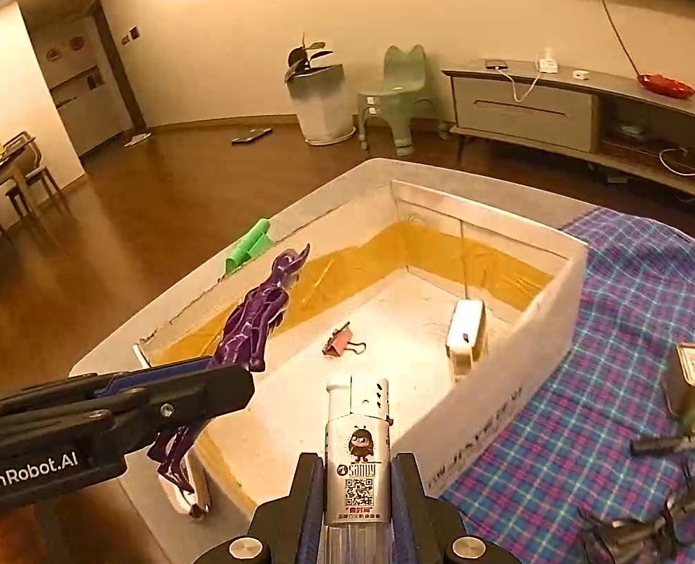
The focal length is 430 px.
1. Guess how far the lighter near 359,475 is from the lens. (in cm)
10.8
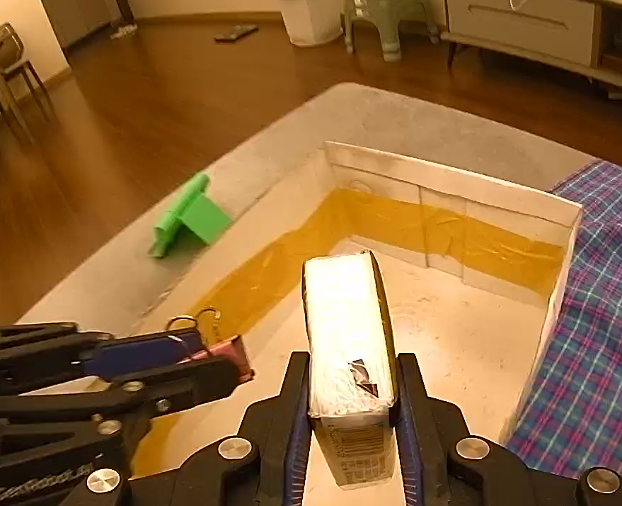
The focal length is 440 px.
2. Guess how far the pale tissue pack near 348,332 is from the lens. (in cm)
11.3
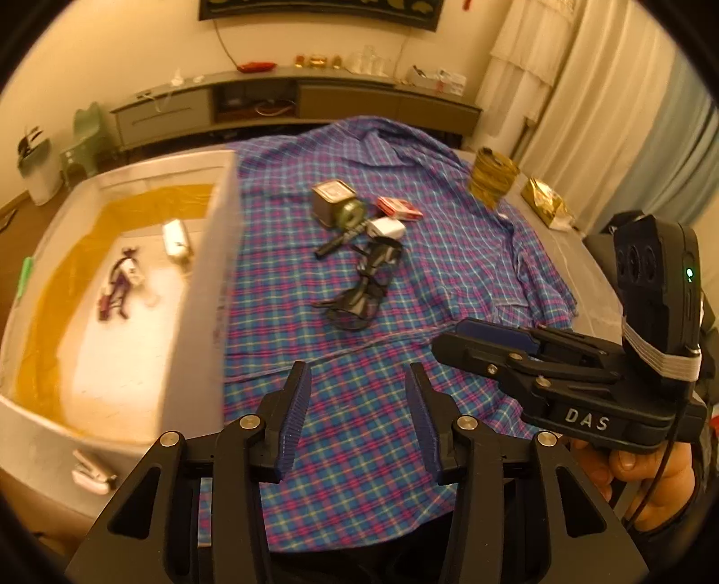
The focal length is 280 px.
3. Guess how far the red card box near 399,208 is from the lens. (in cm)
37.5
